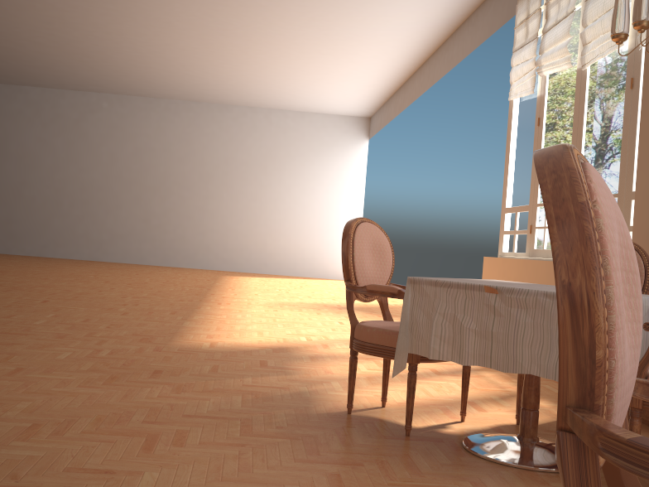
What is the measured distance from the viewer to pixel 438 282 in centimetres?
289

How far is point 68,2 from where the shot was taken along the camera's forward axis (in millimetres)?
10419

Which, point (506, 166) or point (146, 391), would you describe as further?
point (506, 166)

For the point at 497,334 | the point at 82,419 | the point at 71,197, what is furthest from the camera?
the point at 71,197

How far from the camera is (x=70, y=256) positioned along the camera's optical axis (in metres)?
17.2

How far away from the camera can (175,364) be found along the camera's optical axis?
4361 mm

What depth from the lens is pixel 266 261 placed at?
17.7m

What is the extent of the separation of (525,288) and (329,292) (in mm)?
9847

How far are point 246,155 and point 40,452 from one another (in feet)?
50.6

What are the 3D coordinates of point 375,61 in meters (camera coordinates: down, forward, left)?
(-3.12, 12.56, -0.87)

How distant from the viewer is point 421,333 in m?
2.92

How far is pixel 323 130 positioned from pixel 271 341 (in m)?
12.6

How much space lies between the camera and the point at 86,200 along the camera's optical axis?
17240mm

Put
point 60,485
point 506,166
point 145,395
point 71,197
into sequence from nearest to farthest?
point 60,485 → point 145,395 → point 506,166 → point 71,197

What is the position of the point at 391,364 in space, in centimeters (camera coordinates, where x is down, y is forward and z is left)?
(83, 511, -46)

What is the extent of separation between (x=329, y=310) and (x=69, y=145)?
420 inches

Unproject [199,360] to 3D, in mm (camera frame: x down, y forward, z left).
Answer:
(732, 4580, 779)

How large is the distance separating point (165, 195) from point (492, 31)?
10.5m

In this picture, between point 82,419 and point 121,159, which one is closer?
point 82,419

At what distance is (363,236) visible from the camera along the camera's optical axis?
11.6 feet

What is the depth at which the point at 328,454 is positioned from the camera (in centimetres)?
276

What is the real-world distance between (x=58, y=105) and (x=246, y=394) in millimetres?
15257

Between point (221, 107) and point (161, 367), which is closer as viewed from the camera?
point (161, 367)
